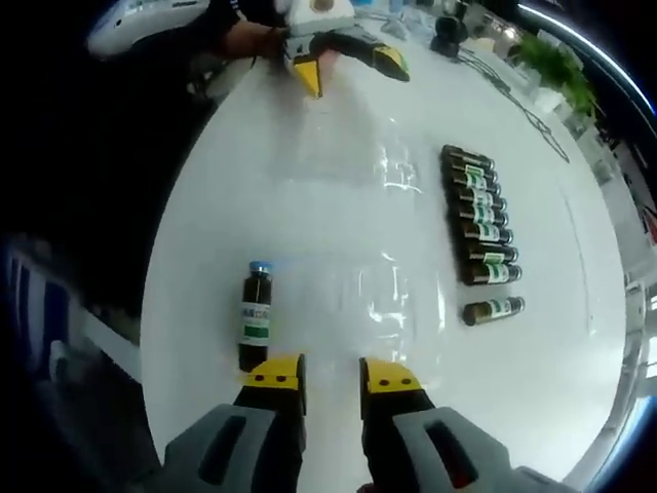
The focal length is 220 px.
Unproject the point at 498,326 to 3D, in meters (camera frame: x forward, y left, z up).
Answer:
(0.147, -0.139, -0.065)

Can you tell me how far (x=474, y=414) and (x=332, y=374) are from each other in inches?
5.28

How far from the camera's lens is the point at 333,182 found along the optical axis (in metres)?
0.17

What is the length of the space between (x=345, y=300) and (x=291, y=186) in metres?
0.10

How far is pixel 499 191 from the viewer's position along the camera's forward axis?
0.579 ft

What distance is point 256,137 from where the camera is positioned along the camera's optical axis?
18.4cm

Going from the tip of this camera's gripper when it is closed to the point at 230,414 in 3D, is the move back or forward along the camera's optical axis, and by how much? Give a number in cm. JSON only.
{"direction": "back", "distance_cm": 7.8}

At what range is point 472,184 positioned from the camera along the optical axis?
17.2 cm

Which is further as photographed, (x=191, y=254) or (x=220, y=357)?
(x=191, y=254)

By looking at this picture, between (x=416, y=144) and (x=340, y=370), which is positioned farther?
(x=416, y=144)

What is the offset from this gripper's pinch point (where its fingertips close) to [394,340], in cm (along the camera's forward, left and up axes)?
(1.0, -2.6, -0.5)

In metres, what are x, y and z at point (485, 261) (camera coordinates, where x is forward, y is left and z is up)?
(0.149, -0.118, -0.007)

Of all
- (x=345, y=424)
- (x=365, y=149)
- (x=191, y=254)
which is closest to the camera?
(x=345, y=424)

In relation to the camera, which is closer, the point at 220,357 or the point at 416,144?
the point at 220,357

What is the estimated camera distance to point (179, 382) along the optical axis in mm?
108

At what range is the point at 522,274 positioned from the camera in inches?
5.89

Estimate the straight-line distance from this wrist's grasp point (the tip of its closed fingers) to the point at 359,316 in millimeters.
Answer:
18

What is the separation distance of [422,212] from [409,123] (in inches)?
4.80

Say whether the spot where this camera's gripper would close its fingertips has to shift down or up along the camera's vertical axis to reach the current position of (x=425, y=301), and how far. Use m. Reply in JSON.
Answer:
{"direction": "up", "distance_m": 0.019}

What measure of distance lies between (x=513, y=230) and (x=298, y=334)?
23.5 cm

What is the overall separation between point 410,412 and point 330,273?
0.10 meters

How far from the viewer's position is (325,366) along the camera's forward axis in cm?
12.8

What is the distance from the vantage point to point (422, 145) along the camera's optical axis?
7.92 inches

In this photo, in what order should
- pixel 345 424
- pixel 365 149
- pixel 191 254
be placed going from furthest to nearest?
pixel 365 149 → pixel 191 254 → pixel 345 424

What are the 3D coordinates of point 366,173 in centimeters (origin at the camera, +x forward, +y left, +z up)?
(18.0, -2.3, 6.9)

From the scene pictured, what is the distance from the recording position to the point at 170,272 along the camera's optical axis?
5.30 inches

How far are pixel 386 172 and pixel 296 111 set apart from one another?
0.12m
